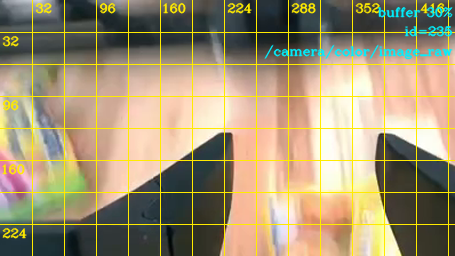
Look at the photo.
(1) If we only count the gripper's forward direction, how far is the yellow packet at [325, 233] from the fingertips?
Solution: around 7.4 cm
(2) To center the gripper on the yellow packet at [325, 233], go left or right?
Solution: right
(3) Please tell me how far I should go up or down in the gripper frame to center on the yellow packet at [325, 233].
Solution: 9.8 cm down
